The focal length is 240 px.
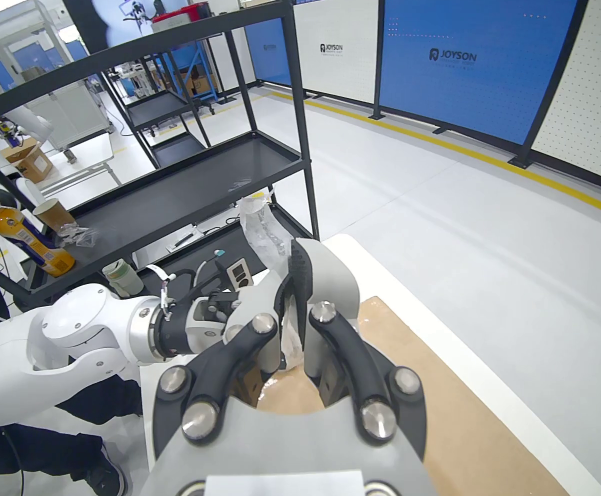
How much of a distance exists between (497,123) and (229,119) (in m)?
2.754

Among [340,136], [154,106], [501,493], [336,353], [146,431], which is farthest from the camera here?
[340,136]

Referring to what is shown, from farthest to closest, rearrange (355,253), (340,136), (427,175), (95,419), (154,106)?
1. (340,136)
2. (427,175)
3. (154,106)
4. (95,419)
5. (355,253)

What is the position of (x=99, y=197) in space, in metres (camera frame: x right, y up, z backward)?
(-0.618, 0.150, -0.714)

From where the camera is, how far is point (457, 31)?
152.7 cm

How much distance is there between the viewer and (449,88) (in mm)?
1794

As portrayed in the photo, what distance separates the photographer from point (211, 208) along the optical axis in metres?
0.608

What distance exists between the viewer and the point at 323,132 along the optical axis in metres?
2.446

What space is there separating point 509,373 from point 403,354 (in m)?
0.949

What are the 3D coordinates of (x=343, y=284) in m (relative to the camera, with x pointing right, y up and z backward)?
(0.015, -0.015, -0.093)

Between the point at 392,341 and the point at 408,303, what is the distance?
22.9 cm

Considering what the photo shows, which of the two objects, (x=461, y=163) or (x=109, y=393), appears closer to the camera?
(x=109, y=393)

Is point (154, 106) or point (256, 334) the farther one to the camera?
point (154, 106)

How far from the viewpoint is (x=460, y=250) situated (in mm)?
1280

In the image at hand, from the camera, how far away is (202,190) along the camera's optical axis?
2.160ft

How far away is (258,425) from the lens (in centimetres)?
5.8

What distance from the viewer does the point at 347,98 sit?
8.675 ft

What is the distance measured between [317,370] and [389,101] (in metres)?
2.737

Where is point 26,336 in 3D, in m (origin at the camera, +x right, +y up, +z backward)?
(-0.287, -0.093, -0.235)

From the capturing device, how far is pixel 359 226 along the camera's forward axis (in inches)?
58.48

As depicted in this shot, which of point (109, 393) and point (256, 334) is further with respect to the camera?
point (109, 393)

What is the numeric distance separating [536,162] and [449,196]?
0.796 meters

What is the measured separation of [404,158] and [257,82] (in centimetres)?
301.6
